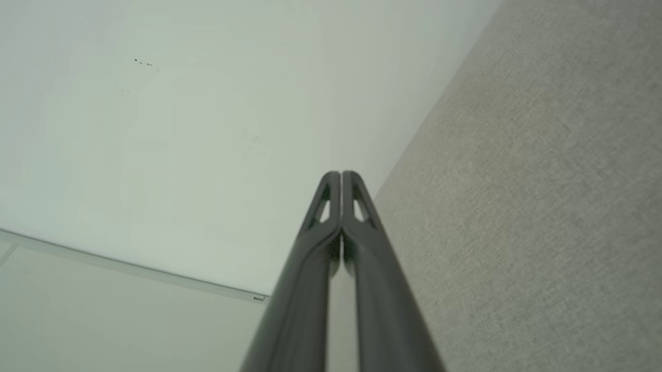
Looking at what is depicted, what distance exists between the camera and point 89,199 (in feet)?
2.901

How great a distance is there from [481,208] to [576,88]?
0.109 m

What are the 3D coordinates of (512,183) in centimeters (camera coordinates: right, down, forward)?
(13.5, -0.2, 23.3)

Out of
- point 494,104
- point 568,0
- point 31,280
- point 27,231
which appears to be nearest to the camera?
point 568,0

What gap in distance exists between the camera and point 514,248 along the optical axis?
0.709 feet

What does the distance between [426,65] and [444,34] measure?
0.062 meters

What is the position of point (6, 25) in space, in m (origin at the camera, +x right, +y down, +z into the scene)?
(-0.651, -0.320, 0.596)

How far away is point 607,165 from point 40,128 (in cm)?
103.6

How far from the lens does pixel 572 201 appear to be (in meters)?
0.184

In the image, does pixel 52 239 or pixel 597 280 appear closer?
pixel 597 280

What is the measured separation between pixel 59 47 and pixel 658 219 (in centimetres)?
90.1

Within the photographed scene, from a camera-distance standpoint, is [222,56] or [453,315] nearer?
[453,315]

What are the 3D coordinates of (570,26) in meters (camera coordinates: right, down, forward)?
(0.178, -0.118, 0.219)

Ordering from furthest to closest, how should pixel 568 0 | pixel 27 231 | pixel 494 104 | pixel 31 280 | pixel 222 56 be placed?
pixel 27 231 > pixel 31 280 > pixel 222 56 > pixel 494 104 > pixel 568 0

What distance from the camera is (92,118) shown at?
2.364ft

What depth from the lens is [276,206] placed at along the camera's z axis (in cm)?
85.5

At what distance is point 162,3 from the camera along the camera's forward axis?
554 millimetres

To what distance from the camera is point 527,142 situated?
0.230m

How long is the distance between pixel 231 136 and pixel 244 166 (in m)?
0.085

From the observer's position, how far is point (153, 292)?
0.993 m

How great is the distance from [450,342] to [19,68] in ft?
3.087

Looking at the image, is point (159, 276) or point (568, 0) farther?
point (159, 276)

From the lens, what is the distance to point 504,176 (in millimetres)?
243
